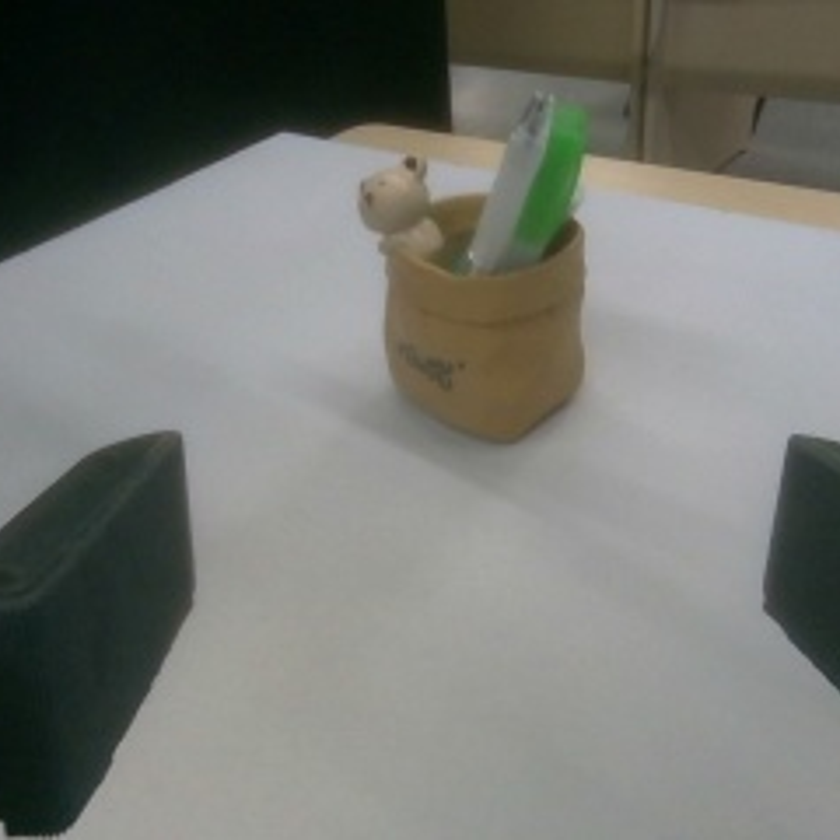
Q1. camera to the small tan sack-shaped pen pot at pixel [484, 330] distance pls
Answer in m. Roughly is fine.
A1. About 0.28m.

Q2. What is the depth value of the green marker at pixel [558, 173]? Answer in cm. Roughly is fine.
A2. About 24cm from the camera.

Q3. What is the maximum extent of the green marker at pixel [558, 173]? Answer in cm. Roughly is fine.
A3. Roughly 6cm.

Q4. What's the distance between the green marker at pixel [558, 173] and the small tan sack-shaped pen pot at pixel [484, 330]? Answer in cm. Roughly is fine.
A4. Looks like 6cm.

